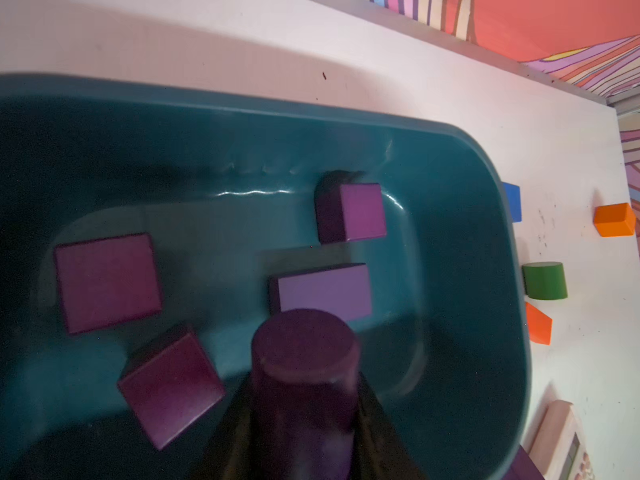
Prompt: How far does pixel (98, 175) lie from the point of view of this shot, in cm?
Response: 10.0

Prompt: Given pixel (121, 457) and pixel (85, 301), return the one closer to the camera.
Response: pixel (85, 301)

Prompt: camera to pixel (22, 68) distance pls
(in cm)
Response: 10.2

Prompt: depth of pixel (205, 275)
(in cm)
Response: 13.1

